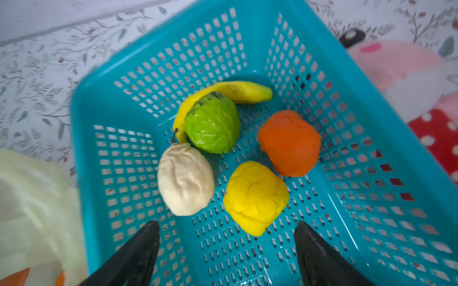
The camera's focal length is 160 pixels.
**Question:** quick check: the yellow fruit at (256, 198) left or right of the tool tip
**Answer:** Right

**Question:** Work out how far left or right the green bumpy fruit at (212, 121) is from the claw.
**Answer:** 1.5 centimetres to the left

**Question:** How far forward of the tool tip is the green bumpy fruit at (212, 121), along the tool axis?
**Answer:** 10.7 centimetres

